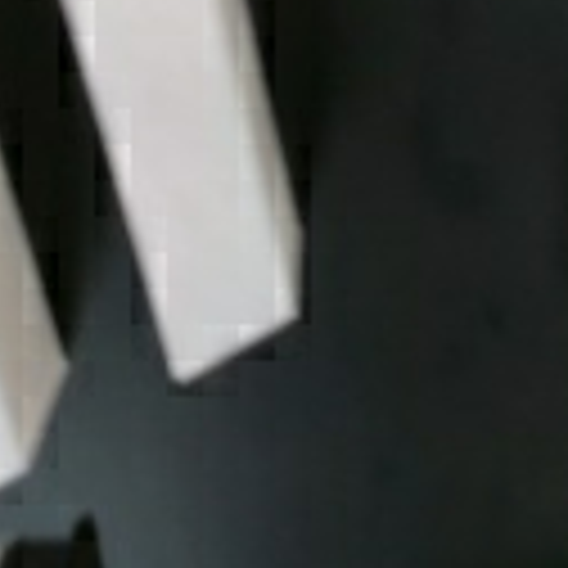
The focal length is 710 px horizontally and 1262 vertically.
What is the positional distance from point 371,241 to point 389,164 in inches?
0.53

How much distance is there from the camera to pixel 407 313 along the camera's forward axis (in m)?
0.200

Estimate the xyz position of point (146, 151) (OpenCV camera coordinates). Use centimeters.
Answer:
(-3.0, -1.7, 16.1)

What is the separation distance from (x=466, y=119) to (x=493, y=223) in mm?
19

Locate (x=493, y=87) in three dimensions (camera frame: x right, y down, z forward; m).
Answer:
(0.056, -0.029, 0.184)

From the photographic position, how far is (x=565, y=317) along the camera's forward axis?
19.7 centimetres

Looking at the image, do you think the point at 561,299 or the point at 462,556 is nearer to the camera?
the point at 561,299

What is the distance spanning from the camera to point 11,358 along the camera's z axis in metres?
0.186

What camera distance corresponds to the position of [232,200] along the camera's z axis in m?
0.162

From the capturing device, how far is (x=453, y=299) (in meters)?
0.198

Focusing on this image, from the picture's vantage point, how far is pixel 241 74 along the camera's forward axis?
163mm

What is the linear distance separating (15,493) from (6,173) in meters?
0.056

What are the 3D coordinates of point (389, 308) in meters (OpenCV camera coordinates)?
(0.030, 0.004, 0.200)

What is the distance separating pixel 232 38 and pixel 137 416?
0.080 metres

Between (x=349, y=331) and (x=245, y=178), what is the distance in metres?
0.054

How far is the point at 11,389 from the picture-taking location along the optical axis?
0.184 metres

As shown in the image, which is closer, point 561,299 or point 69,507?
point 561,299

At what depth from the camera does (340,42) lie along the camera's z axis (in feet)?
0.605

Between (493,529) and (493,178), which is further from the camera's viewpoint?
(493,529)

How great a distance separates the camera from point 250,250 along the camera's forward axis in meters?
0.165
